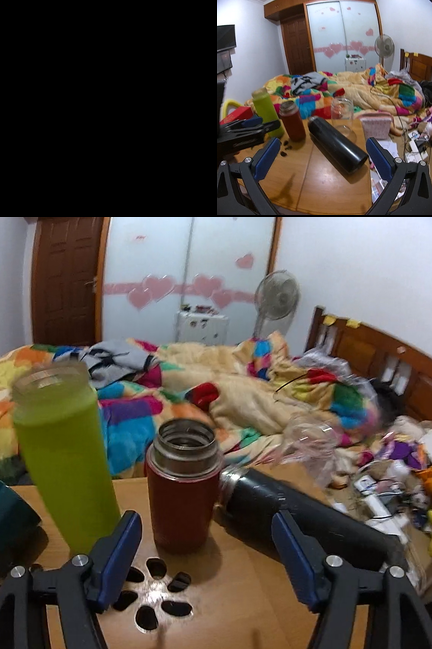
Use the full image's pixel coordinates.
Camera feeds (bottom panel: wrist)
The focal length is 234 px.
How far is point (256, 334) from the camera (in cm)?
185.6
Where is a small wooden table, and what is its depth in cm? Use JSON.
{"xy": [244, 626], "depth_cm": 16.6}
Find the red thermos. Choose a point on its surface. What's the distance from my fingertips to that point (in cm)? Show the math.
Where the fingertips would meet: pixel (206, 516), depth ~ 13.1 cm
Red thermos: pixel (182, 490), depth ~ 16.6 cm
Forward = object depth - fingertip depth = 16.6 - 13.1 = 3.5 cm
Right of the fingertips ~ -1.7 cm
Down from the fingertips ~ -0.9 cm
Total distance = sqrt(forward**2 + right**2 + down**2) = sqrt(3.5**2 + (-1.7)**2 + (-0.9)**2) = 4.0 cm
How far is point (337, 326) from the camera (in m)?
1.158
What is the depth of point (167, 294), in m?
1.622
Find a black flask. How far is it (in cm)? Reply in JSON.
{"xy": [301, 517], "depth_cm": 20.7}
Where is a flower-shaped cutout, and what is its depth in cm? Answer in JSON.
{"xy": [154, 592], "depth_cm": 18.6}
